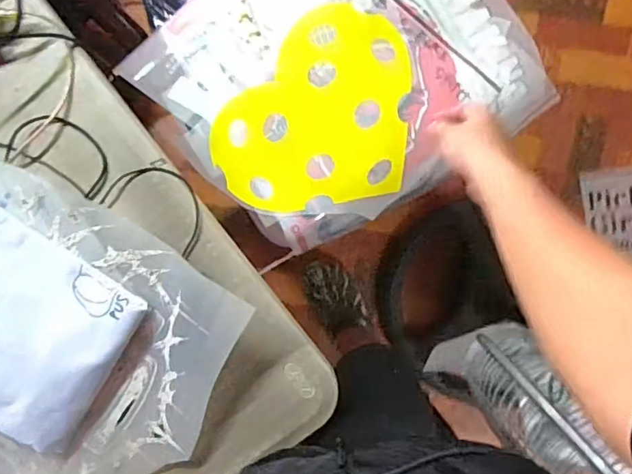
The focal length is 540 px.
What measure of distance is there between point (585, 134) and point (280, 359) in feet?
3.731

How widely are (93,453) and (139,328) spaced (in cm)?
17.3

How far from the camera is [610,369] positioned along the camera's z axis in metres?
0.331

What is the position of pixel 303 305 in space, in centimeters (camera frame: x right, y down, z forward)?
(-3.7, 16.5, 131.0)

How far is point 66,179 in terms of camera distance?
56.3 cm

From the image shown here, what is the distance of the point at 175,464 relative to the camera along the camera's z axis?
594mm

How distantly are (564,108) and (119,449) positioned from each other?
4.237 feet

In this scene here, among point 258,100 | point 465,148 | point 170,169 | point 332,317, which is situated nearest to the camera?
point 465,148

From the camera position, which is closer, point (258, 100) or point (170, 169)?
point (170, 169)

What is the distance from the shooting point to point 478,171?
0.510 m

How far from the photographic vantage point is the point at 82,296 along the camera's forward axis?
1.749 ft

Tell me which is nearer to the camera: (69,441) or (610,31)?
(69,441)

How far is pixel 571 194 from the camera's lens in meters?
1.431

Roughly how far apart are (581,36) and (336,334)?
3.044 feet

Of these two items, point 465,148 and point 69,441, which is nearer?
point 465,148

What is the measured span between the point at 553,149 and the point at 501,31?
0.804 meters

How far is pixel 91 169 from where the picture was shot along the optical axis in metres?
0.568

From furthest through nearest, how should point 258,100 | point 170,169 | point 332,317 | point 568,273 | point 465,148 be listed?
point 332,317
point 258,100
point 170,169
point 465,148
point 568,273

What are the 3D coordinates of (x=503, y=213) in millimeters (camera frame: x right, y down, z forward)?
(153, -21, 476)

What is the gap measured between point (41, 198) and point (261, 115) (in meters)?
0.290

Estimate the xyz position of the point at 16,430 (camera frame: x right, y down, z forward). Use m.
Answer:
(-0.328, 0.212, 0.551)

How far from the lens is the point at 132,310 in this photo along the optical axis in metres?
0.535

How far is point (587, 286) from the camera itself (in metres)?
0.375
